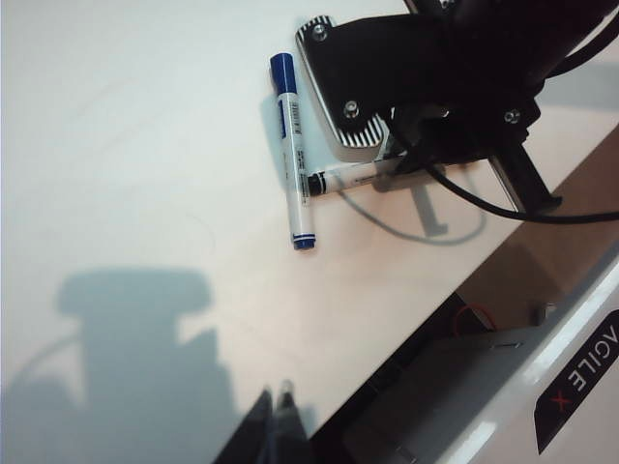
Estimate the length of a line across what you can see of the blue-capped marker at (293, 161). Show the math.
Actual size ≈ 14.4 cm
Edges: (280, 53), (304, 249)
Size in the image = sqrt((304 - 280)^2 + (249 - 53)^2) = 197 px
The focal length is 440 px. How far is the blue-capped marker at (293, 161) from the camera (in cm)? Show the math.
Distance from the camera = focal length * actual size / size in the image = 440 * 14.4 / 197 = 32.2 cm
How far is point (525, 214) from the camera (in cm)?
22.1
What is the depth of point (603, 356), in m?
0.35
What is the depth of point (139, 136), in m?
0.30
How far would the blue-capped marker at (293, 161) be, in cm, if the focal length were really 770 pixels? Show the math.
Distance from the camera = focal length * actual size / size in the image = 770 * 14.4 / 197 = 56.3 cm
